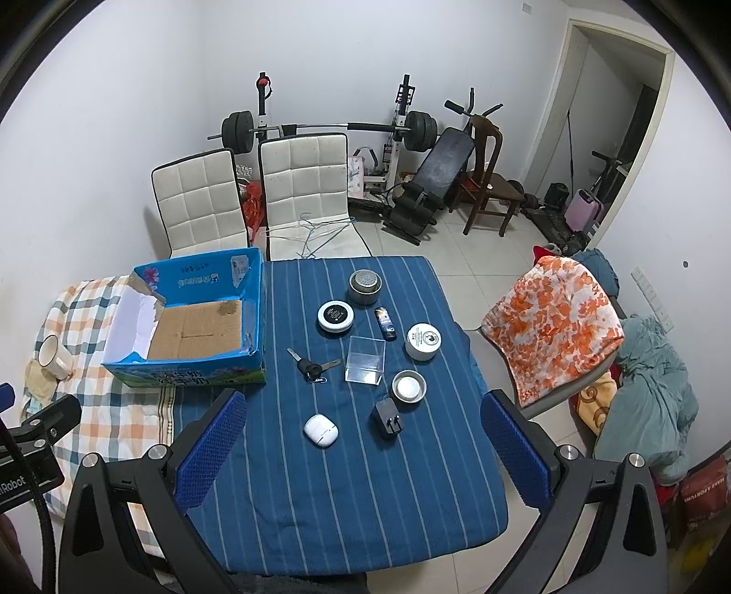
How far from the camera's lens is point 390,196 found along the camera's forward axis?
82.77 inches

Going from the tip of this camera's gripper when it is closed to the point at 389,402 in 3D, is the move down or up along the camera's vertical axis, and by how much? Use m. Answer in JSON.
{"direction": "down", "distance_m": 0.111}

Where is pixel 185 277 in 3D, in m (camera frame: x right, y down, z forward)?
(-0.386, -0.072, 0.524)

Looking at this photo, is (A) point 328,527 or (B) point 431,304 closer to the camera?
(A) point 328,527

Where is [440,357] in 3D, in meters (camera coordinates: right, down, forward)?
(0.156, 0.095, 0.545)

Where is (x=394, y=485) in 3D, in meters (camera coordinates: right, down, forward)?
(0.052, 0.284, 0.390)

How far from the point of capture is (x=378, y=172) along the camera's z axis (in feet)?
6.999

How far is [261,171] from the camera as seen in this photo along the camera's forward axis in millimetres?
1018

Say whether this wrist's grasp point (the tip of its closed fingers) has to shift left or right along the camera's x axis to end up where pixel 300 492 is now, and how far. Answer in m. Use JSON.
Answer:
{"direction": "left", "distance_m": 0.098}

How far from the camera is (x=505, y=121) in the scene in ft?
6.048

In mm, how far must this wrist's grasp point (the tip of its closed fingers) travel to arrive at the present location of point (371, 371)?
393

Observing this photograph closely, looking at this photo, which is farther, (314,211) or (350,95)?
(350,95)

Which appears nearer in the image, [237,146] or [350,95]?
[237,146]

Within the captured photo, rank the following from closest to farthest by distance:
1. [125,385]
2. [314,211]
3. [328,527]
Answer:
1. [328,527]
2. [125,385]
3. [314,211]

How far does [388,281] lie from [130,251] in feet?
3.703

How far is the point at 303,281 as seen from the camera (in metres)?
0.630

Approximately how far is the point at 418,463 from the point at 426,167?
5.968 feet

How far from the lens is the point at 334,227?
48.51 inches

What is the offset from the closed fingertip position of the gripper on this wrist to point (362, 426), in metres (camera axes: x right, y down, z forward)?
(0.000, 0.161, 0.321)

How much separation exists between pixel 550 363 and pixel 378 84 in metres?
2.081

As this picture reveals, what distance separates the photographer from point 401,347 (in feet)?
1.814

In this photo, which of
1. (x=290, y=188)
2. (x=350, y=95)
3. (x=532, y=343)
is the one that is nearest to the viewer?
(x=532, y=343)

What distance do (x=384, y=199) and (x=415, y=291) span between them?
5.658 feet

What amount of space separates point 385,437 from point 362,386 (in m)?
0.105

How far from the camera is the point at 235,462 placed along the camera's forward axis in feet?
1.257

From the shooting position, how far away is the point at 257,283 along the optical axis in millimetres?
485

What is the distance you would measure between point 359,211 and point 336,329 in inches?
67.04
